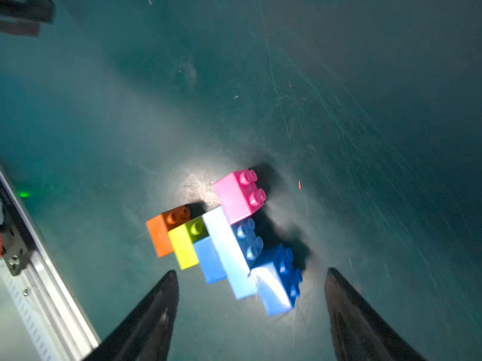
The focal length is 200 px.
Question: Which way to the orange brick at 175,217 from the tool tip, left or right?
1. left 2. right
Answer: 1. left

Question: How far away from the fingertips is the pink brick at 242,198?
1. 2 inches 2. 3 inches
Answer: 1. 2 inches

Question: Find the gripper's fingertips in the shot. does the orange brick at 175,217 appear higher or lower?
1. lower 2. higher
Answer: 2. higher

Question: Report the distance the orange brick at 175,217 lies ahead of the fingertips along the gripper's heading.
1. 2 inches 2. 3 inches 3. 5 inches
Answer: 2. 3 inches

